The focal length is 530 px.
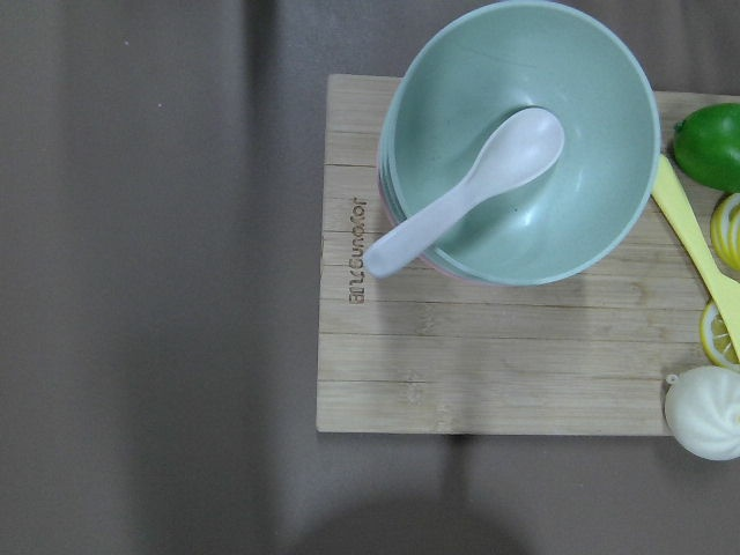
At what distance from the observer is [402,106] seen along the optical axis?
25.9cm

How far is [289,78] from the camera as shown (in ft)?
1.219

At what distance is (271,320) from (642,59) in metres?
0.325

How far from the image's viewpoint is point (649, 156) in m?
0.266

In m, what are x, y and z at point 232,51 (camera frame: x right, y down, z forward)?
(-0.096, -0.156, 0.371)

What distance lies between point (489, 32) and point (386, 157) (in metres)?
0.083

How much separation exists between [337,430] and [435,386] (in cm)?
7.0

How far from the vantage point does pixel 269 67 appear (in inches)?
14.62

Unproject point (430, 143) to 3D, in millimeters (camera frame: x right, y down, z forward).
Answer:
(33, -74, 299)

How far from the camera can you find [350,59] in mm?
375

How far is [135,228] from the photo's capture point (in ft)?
1.177

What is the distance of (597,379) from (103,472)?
33.2 centimetres

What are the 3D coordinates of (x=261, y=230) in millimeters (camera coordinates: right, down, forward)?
(-74, -31, 363)

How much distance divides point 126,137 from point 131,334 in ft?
0.439

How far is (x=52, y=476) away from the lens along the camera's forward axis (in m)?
0.345

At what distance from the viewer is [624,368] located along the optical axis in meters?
0.362

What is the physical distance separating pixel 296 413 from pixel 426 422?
0.282 ft

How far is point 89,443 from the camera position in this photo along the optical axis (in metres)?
0.348
